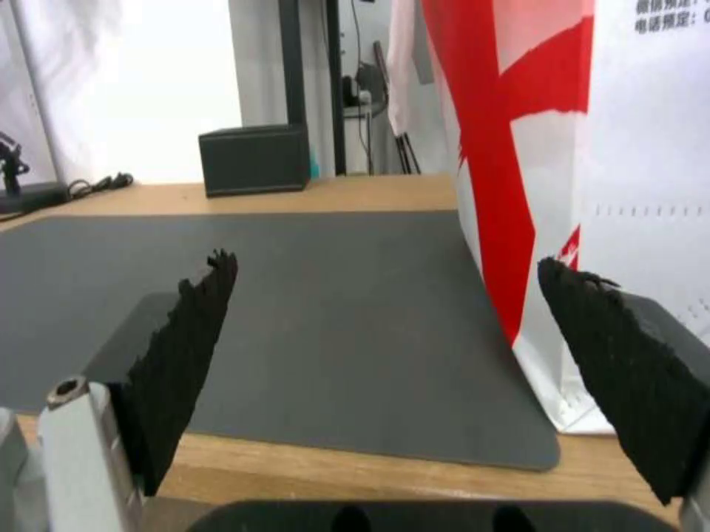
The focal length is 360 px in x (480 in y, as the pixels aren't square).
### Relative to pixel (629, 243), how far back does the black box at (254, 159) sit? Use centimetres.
53.5

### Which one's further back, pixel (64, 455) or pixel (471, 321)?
pixel (471, 321)

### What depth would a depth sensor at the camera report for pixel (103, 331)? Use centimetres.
34.1

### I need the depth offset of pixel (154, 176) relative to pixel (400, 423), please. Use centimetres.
69.3

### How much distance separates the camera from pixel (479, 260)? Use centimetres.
26.3

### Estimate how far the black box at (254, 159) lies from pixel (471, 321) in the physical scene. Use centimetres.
54.2

